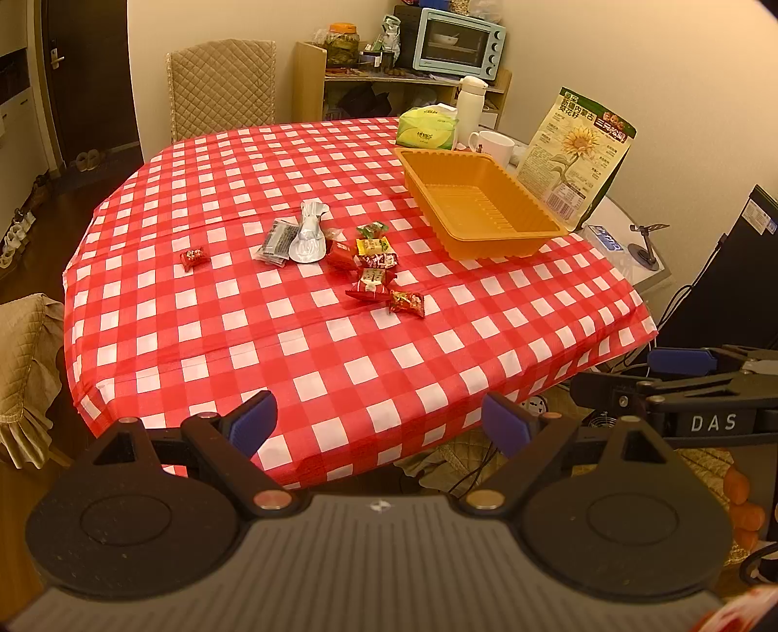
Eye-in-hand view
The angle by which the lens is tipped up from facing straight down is 42°.
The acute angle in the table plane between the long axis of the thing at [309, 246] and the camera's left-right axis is 84°.
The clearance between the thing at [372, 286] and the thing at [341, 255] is 0.025 meters.
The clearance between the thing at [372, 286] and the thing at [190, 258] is 0.196 meters.
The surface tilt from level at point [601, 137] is 71°.
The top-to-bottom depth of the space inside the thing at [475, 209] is 0.064 meters.
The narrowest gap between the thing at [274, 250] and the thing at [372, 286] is 0.097 meters.
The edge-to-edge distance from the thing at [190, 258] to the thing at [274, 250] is 0.063 meters.
